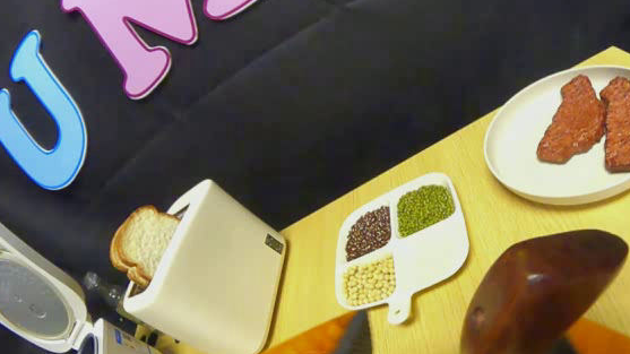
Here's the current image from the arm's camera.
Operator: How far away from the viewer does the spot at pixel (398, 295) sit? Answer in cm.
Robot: Its depth is about 30.5 cm.
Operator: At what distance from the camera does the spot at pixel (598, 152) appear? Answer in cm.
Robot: 25.3 cm from the camera.
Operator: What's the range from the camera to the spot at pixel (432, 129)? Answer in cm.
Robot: 59.0 cm, roughly.
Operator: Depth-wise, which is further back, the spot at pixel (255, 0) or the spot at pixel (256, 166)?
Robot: The more distant is the spot at pixel (256, 166).
